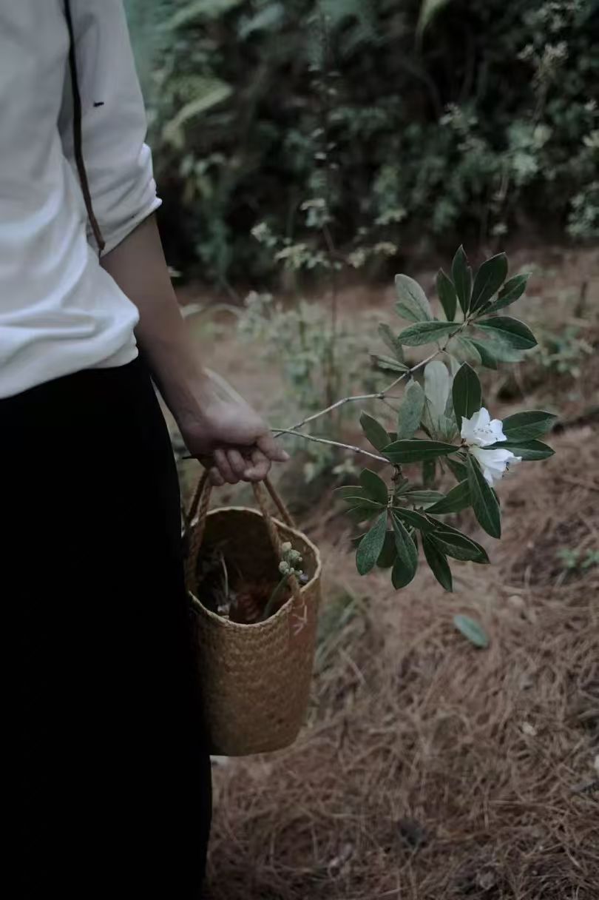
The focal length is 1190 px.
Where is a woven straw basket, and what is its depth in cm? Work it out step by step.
Position in the image: (262, 649)
Opposite edges: (254, 487), (259, 751)
Apparent size = √((259 − 254)² + (751 − 487)²) = 264 px
True size ≈ 31.5 cm
Depth = focal length × true size / apparent size = 1190 × 31.5 / 264 = 142.0 cm
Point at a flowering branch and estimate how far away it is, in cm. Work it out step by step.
Position in the image: (359, 398)
Opposite edges: (278, 434), (461, 328)
Apparent size = √((461 − 278)² + (434 − 328)²) = 211 px
True size ≈ 24.6 cm
Depth = focal length × true size / apparent size = 1190 × 24.6 / 211 = 138.7 cm
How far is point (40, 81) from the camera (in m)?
1.146
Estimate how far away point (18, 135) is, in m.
1.134
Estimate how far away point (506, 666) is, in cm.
189.9
